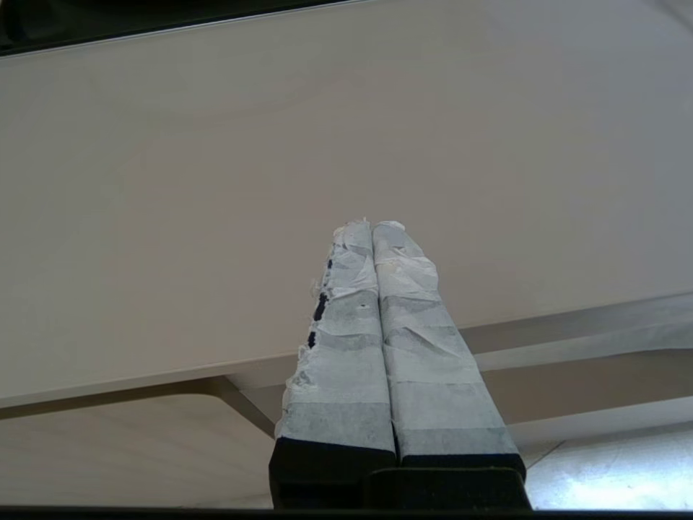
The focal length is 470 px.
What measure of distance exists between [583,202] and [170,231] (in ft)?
0.785

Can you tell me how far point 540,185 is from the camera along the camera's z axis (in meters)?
0.276

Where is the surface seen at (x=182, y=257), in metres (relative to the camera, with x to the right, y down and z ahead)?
(-0.094, -0.001, 0.266)

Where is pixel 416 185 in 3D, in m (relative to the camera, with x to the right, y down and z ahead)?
(0.042, -0.044, 0.282)

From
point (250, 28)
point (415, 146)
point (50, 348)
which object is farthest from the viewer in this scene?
point (250, 28)

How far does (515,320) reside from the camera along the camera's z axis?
0.236 m

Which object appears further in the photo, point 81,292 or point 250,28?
point 250,28

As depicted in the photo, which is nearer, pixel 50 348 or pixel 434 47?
pixel 50 348

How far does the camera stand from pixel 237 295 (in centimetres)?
25.1

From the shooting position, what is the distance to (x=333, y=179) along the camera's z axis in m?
0.288

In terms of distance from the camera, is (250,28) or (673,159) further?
(250,28)

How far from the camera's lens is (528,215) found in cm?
26.6

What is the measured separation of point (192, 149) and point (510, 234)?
20.6 cm

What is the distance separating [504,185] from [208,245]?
0.577ft

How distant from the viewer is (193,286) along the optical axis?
256 mm

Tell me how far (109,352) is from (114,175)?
124 millimetres

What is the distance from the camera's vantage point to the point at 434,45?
1.133ft

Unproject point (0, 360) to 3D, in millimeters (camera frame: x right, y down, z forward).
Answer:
(-184, 53, 240)

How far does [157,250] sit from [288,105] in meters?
0.134

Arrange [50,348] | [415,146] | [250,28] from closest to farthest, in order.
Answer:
[50,348], [415,146], [250,28]

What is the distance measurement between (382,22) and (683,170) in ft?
0.756

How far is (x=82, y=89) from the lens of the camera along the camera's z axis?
0.346 m

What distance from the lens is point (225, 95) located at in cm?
33.2
